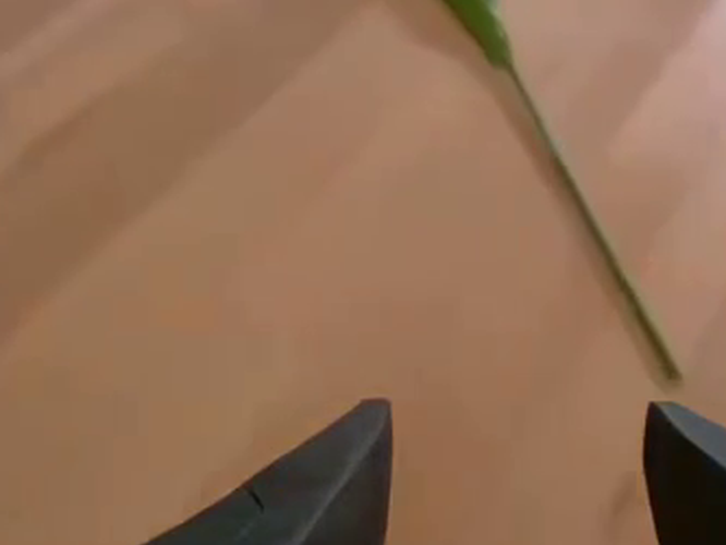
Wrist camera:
Question: If I'm looking through this camera, how far away is the point at [657, 97]? I need it in centimeters. No need to be exact.
Answer: 38 cm

Question: If I'm looking through this camera, how far away is the point at [247, 216]? I need it in centimeters. No need to be exact.
Answer: 31 cm

Question: If I'm looking through this camera, how far away is the point at [430, 251]? I need it in centimeters. No need to be exact.
Answer: 32 cm

Question: If I'm looking through this camera, how far away is the point at [7, 277]? I need it in centimeters. No need to be exact.
Answer: 28 cm

Question: If I'm looking through this camera, how far away is the point at [81, 332]? I need it in centimeters. No need to be exact.
Answer: 28 cm

Question: If I'm looking through this camera, how far away is the point at [184, 404]? I need it in centimeters. No need to be exact.
Answer: 28 cm

Question: Distance of the point at [476, 151] from the lens? I need it in centimeters. No need to be exact.
Answer: 34 cm

